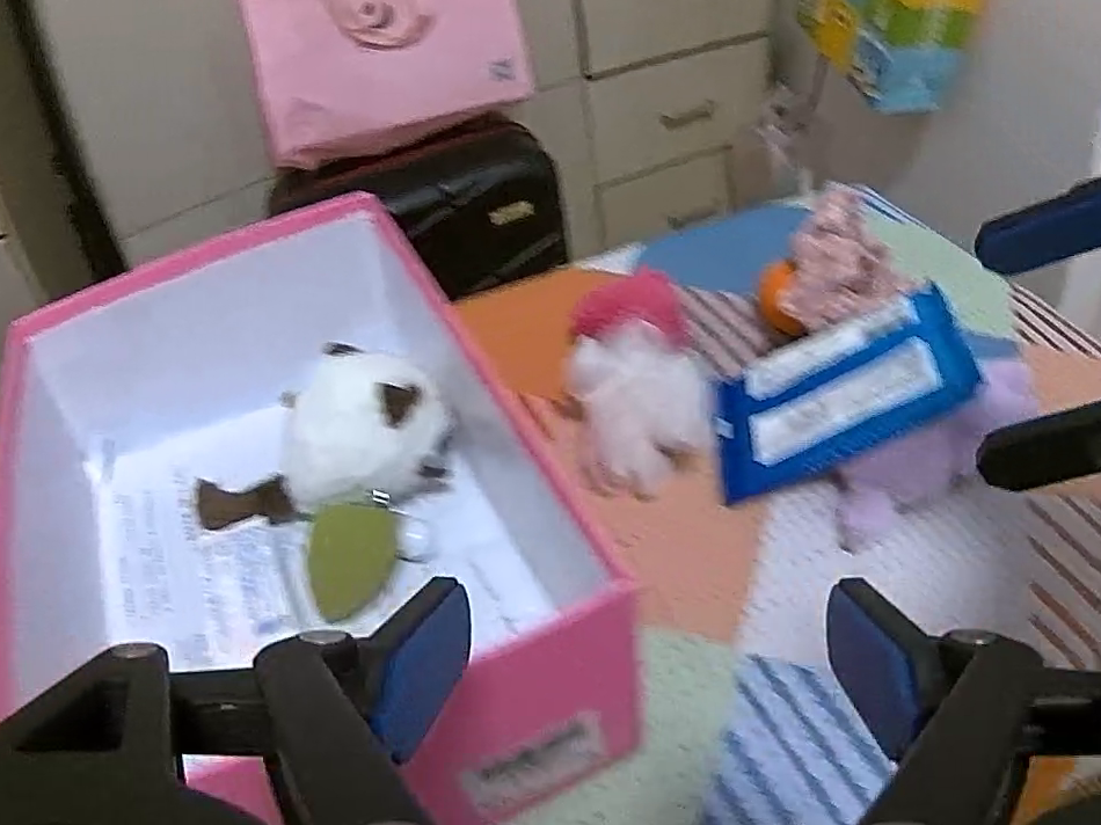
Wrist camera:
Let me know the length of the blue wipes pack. about 12.9 cm
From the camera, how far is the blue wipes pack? about 37.9 cm
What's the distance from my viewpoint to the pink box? about 41.3 cm
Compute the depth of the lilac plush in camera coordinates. about 37.2 cm
